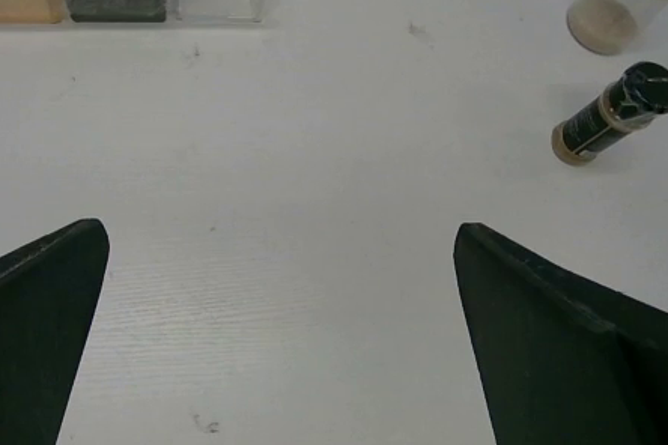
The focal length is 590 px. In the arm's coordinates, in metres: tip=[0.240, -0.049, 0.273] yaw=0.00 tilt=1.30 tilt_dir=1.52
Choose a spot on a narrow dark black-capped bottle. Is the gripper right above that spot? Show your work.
Narrow dark black-capped bottle: pixel (647, 92)
Where the gripper would land: (220, 348)
Offset right in the picture ≈ 0.272 m
Offset up in the picture ≈ 0.163 m
Picture right, in the arm's axes = (cos(yaw), sin(yaw)) = (cos(0.00), sin(0.00)) = (1.000, 0.000)
Picture up, in the arm's axes = (-sin(yaw), cos(yaw)) = (0.000, 1.000)
Move = offset right · picture right + offset up · picture up = 0.272 · (1.000, 0.000) + 0.163 · (0.000, 1.000) = (0.272, 0.163) m
Target = tip + move = (0.240, -0.049) + (0.272, 0.163) = (0.512, 0.114) m
Distance to move = √(0.272² + 0.163²) = 0.317 m
Lined up (within 0.02 m)? 0.317 ≥ 0.02, so no
